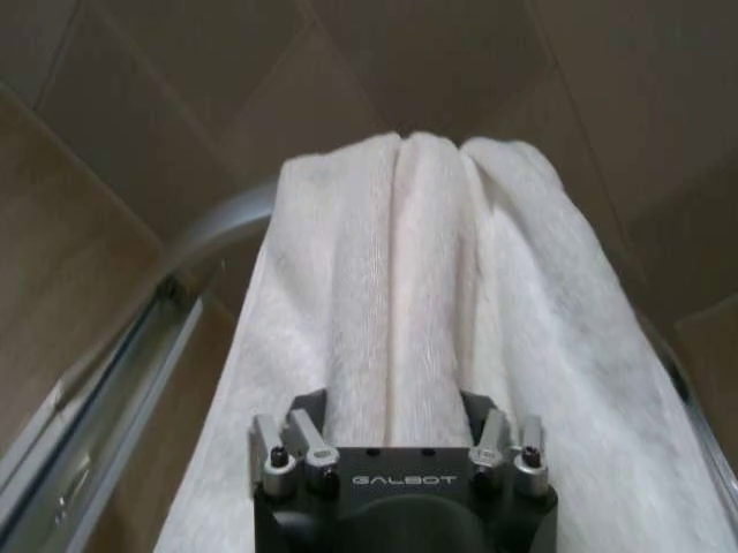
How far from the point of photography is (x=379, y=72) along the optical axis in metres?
0.68

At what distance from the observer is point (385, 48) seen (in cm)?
65.9

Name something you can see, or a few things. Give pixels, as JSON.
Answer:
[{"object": "white towel", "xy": [415, 300]}]

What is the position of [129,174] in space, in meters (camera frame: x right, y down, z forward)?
(-0.547, -0.186, 0.837)

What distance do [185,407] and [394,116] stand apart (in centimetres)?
65.8

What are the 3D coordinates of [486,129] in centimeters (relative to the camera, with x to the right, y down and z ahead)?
(21.4, -21.9, 70.4)

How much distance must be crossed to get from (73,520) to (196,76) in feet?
2.04

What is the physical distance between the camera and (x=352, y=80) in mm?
690

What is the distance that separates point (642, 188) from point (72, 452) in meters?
0.93

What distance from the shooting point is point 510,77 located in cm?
65.9

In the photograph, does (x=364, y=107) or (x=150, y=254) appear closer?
(x=364, y=107)

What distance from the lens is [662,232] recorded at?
2.505 ft

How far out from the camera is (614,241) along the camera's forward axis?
30.95 inches

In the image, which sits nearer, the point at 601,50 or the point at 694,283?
the point at 601,50

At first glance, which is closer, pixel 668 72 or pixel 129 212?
pixel 668 72

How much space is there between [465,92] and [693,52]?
36.4cm

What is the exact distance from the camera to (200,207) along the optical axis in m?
0.86

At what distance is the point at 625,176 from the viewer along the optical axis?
28.27 inches
